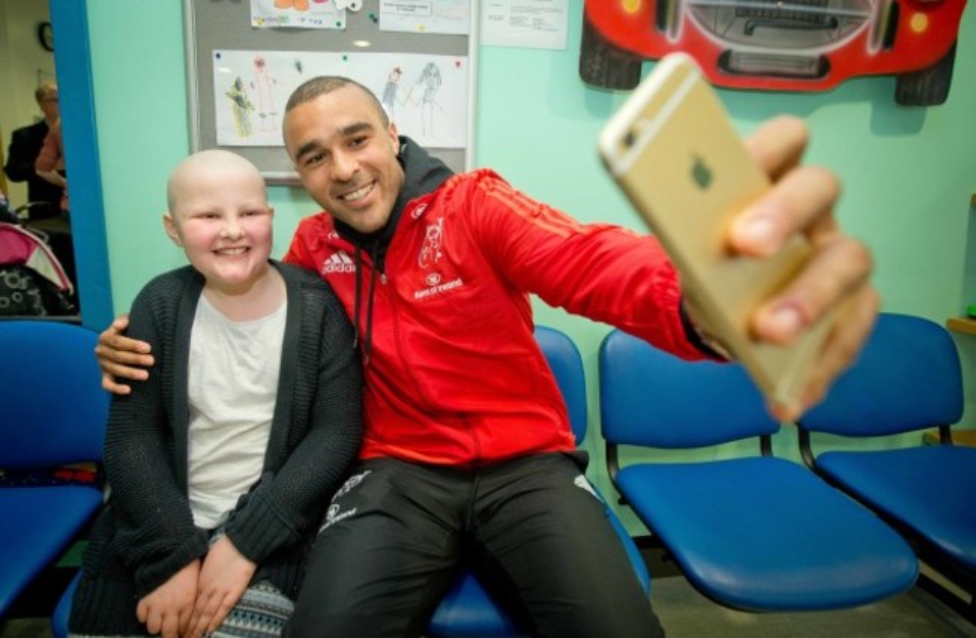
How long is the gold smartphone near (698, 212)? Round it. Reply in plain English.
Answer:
Somewhere around 13 centimeters.
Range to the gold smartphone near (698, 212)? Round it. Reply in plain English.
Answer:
About 25 centimeters from the camera.
